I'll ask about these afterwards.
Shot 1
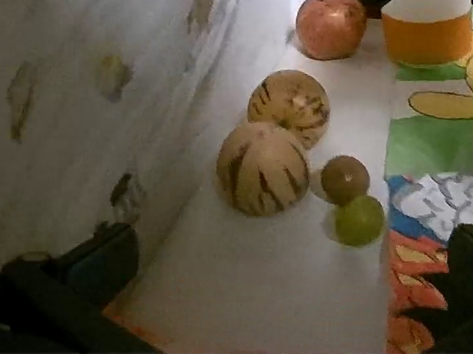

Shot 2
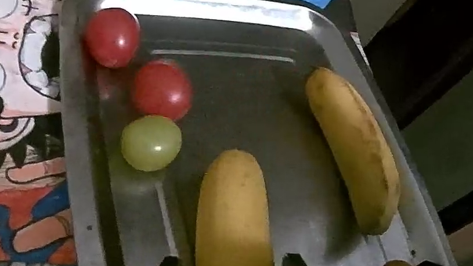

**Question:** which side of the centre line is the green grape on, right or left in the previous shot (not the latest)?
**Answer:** right

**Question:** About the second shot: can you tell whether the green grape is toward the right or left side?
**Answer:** left

